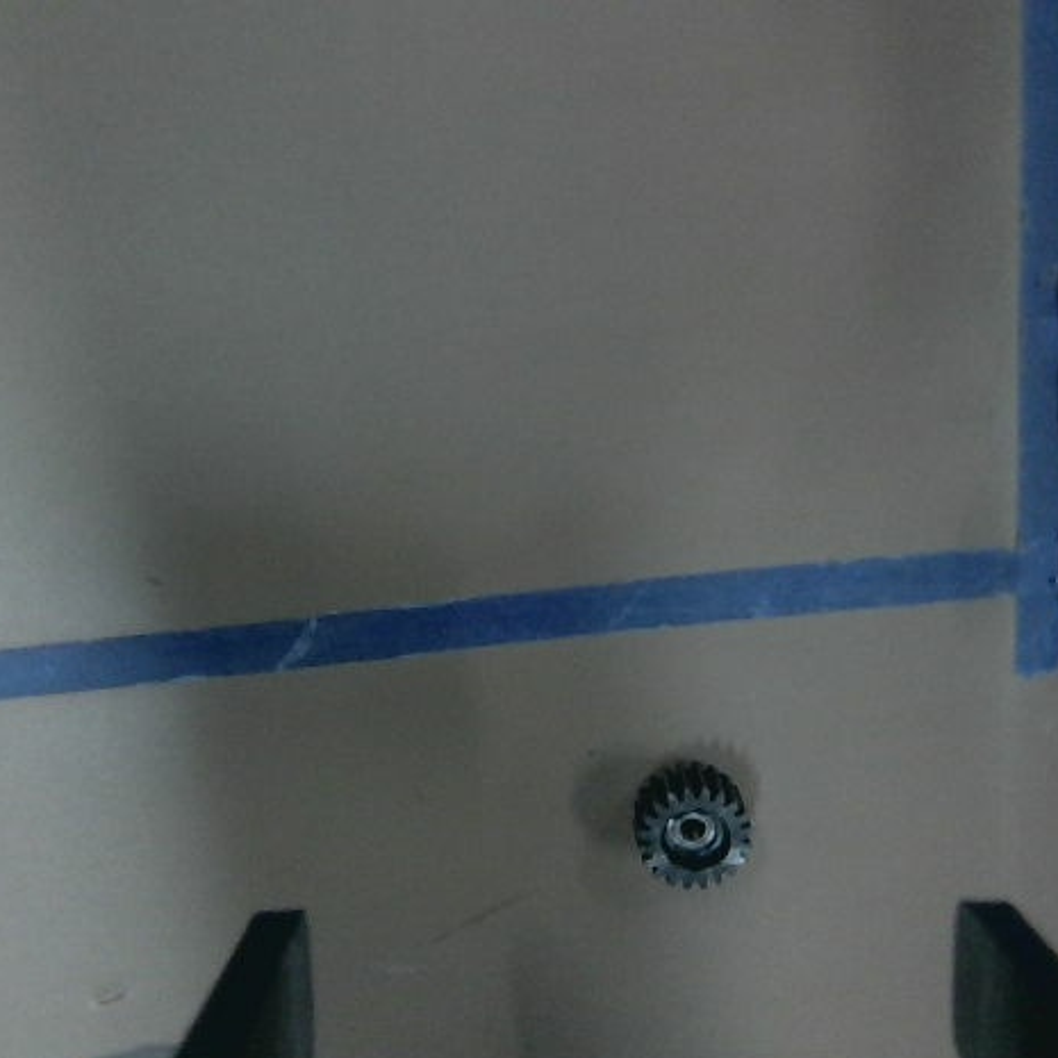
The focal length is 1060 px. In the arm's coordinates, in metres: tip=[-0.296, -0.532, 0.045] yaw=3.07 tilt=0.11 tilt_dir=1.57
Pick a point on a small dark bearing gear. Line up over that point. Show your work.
Small dark bearing gear: pixel (690, 824)
Where the gripper would land: (605, 784)
Offset right in the image ≈ 0.017 m
Offset up in the image ≈ -0.007 m
Image right, in the arm's axes = (cos(yaw), sin(yaw)) = (cos(3.07), sin(3.07)) = (-0.997, 0.072)
Image up, in the arm's axes = (-sin(yaw), cos(yaw)) = (-0.072, -0.997)
Move = offset right * image right + offset up * image up = 0.017 * (-0.997, 0.072) + (-0.007) * (-0.072, -0.997) = (-0.016, 0.008) m
Goal = tip + move = (-0.296, -0.532) + (-0.016, 0.008) = (-0.312, -0.524) m
Length of the move = sqrt((-0.016)^2 + 0.008^2) = 0.018 m
Lined up before moving (within 0.02 m)? 0.018 < 0.02, so yes
